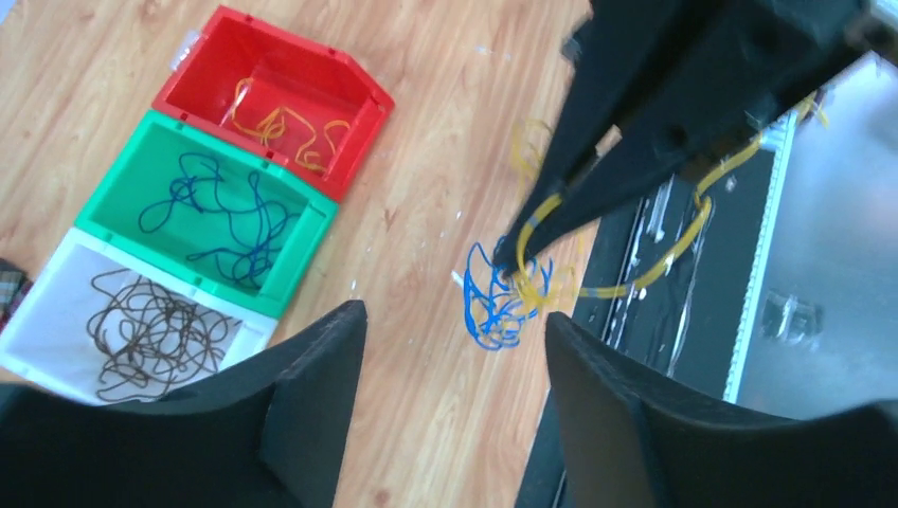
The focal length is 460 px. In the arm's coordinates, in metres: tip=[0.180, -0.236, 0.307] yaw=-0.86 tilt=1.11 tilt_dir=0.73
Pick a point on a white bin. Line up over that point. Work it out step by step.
White bin: pixel (51, 354)
Going straight down, the gripper lands at: (466, 349)
Gap right in the picture ≈ -0.350 m
Gap up in the picture ≈ -0.014 m
Picture right, in the arm's axes = (cos(yaw), sin(yaw)) = (cos(-0.86), sin(-0.86)) = (0.652, -0.758)
Picture up, in the arm's axes = (-sin(yaw), cos(yaw)) = (0.758, 0.652)
Move = gap right × picture right + gap up × picture up = -0.350 × (0.652, -0.758) + (-0.014) × (0.758, 0.652) = (-0.239, 0.256) m
Target = tip + move = (0.180, -0.236) + (-0.239, 0.256) = (-0.059, 0.020) m
Length of the move = √((-0.239)² + 0.256²) = 0.350 m
Lined up before the move (within 0.02 m)? 0.350 ≥ 0.02, so no
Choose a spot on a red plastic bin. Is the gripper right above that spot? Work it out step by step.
Red plastic bin: pixel (266, 89)
Going straight down, the gripper lands at: (466, 349)
Gap right in the picture ≈ -0.220 m
Gap up in the picture ≈ 0.270 m
Picture right, in the arm's axes = (cos(yaw), sin(yaw)) = (cos(-0.86), sin(-0.86)) = (0.652, -0.758)
Picture up, in the arm's axes = (-sin(yaw), cos(yaw)) = (0.758, 0.652)
Move = gap right × picture right + gap up × picture up = -0.220 × (0.652, -0.758) + 0.270 × (0.758, 0.652) = (0.061, 0.343) m
Target = tip + move = (0.180, -0.236) + (0.061, 0.343) = (0.241, 0.107) m
Length of the move = √(0.061² + 0.343²) = 0.348 m
Lined up (within 0.02 m)? 0.348 ≥ 0.02, so no
